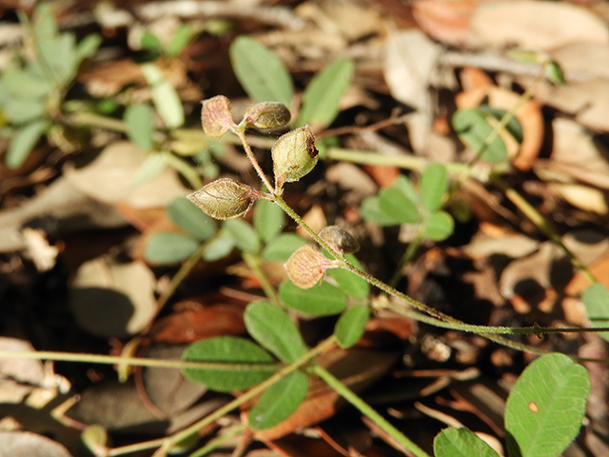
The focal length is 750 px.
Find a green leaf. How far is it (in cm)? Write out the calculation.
Pixel: (227, 355)
Edges: (182, 357), (272, 368)
Size in the image = sqrt((272 - 182)^2 + (368 - 357)^2) = 91 px
Real size: about 1.2 cm
Depth = focal length * real size / size in the image = 750 * 1.2 / 91 = 9.9 cm
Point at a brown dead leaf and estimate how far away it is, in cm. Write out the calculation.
Pixel: (324, 397)
Edges: (260, 439), (385, 349)
Size in the image = sqrt((385 - 260)^2 + (439 - 349)^2) = 154 px
Real size: about 2.2 cm
Depth = focal length * real size / size in the image = 750 * 2.2 / 154 = 10.7 cm
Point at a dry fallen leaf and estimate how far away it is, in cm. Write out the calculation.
Pixel: (121, 178)
Edges: (65, 168), (187, 190)
Size in the image = sqrt((187 - 65)^2 + (190 - 168)^2) = 124 px
Real size: about 2.2 cm
Depth = focal length * real size / size in the image = 750 * 2.2 / 124 = 13.3 cm
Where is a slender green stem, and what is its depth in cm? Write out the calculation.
Pixel: (541, 225)
Edges: (495, 176), (596, 282)
Size in the image = sqrt((596 - 495)^2 + (282 - 176)^2) = 146 px
Real size: about 2.2 cm
Depth = focal length * real size / size in the image = 750 * 2.2 / 146 = 11.3 cm
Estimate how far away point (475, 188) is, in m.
0.12
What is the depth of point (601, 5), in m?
0.14
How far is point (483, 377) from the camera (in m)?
0.11
